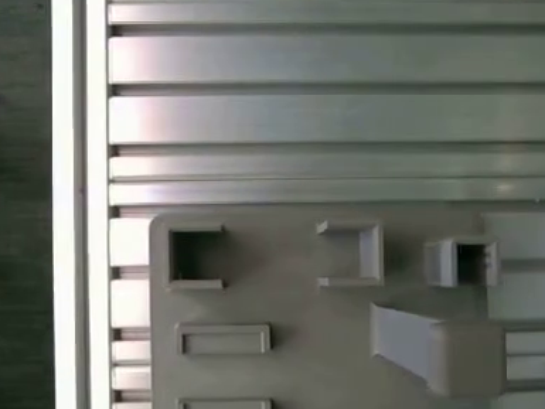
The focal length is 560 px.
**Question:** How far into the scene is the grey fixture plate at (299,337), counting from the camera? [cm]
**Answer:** ~35.3 centimeters.

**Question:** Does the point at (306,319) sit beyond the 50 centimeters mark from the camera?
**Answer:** Nope.

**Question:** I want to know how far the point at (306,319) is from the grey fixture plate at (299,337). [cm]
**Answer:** ~1.3 centimeters.

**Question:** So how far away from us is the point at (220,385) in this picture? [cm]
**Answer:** ~34.6 centimeters.

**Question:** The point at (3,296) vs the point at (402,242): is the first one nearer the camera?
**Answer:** Nope.

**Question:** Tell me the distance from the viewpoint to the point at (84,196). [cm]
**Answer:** ~36.9 centimeters.

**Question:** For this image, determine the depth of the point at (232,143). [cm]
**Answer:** ~37.3 centimeters.

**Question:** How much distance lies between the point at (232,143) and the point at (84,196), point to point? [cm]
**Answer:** ~10.4 centimeters.

